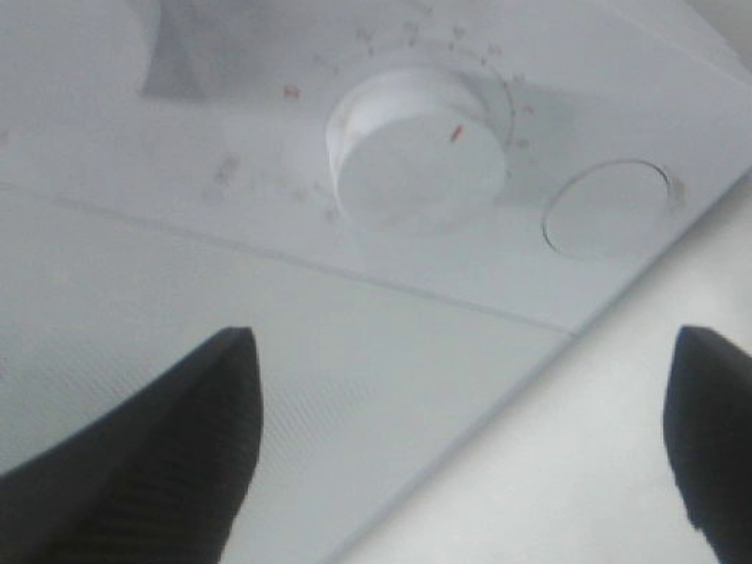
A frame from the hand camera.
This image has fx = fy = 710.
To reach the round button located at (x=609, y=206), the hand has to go right.
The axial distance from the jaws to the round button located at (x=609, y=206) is 75 millimeters.
